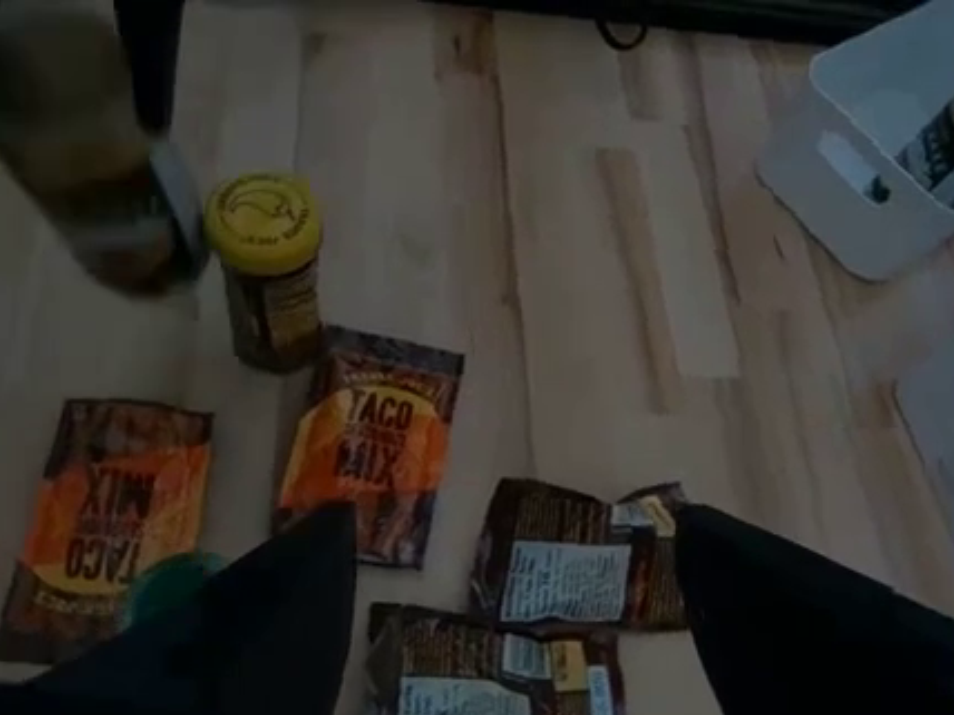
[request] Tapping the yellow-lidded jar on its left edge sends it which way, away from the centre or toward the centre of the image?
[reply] Toward the centre.
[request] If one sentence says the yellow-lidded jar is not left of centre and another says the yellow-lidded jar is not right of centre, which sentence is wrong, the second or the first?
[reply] The first.
